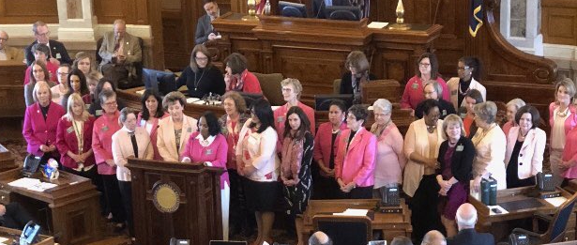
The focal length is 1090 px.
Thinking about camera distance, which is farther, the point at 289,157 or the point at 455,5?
the point at 455,5

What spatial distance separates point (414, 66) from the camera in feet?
40.5

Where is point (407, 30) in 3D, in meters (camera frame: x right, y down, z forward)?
(1.36, -1.05, 12.38)

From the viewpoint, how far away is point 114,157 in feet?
33.3

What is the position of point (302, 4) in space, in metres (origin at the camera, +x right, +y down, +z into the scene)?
(0.18, -1.48, 13.61)

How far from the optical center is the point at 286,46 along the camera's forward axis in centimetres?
1280

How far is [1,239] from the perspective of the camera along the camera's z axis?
29.9ft

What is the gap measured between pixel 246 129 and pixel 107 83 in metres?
1.90

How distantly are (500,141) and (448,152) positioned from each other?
456 millimetres

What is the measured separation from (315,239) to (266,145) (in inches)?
91.0

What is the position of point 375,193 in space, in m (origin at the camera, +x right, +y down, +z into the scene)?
(0.82, 0.67, 10.17)

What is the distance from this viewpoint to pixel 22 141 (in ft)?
46.6

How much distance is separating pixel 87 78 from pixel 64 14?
436 cm

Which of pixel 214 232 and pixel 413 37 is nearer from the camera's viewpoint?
pixel 214 232

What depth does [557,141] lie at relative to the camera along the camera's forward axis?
1021 cm

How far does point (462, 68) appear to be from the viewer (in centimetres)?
1128

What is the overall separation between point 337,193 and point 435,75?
173cm

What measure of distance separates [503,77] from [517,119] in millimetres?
3622

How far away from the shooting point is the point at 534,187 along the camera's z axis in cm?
951

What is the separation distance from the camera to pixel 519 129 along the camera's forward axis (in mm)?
9736

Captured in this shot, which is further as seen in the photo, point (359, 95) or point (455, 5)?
point (455, 5)
